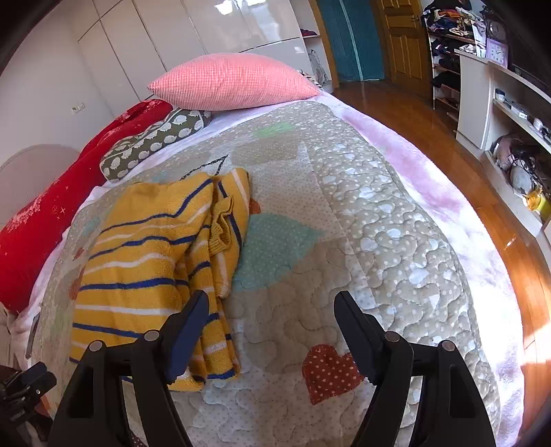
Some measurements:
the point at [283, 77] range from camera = 41.7 cm
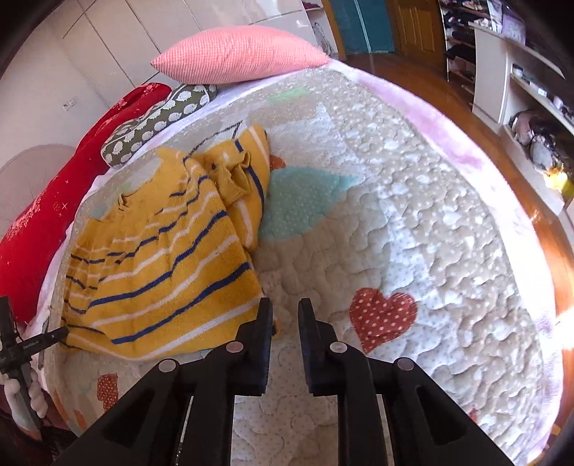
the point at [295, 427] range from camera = 10.4 cm
